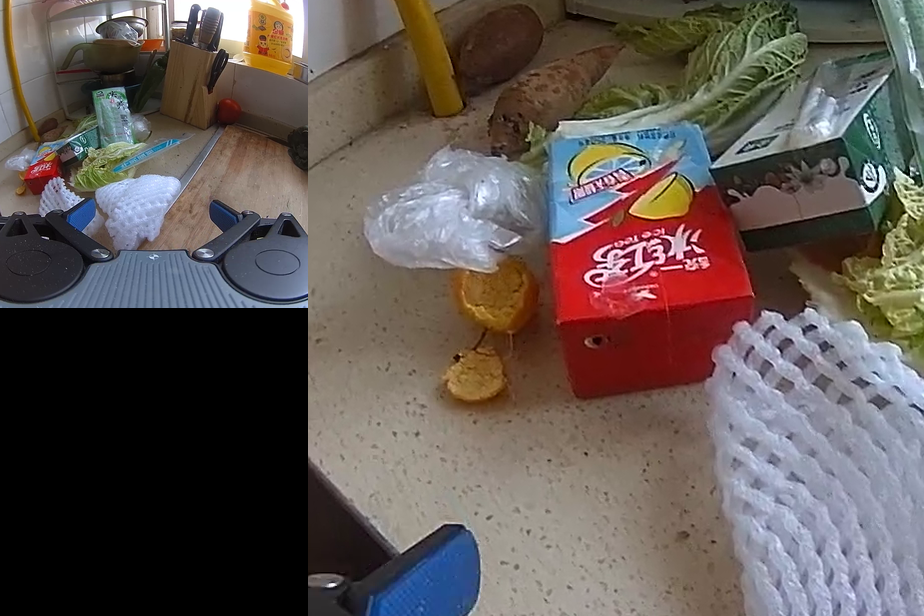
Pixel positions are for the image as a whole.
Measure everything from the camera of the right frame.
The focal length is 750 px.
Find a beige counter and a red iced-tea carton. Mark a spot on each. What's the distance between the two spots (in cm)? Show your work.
Beige counter: at (326, 368), depth ≈ 27.1 cm
Red iced-tea carton: at (638, 258), depth ≈ 25.2 cm
Offset across the image ≈ 13.4 cm
Depth offset = 27.1 - 25.2 = 1.9 cm
Total distance = sqrt(offset across the image^2 + depth offset^2) = sqrt(13.4^2 + 1.9^2) = 13.5 cm
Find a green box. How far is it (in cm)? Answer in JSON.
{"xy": [804, 159], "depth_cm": 24.4}
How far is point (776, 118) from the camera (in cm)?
29.6
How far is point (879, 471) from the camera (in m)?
0.20
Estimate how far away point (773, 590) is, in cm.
19.4
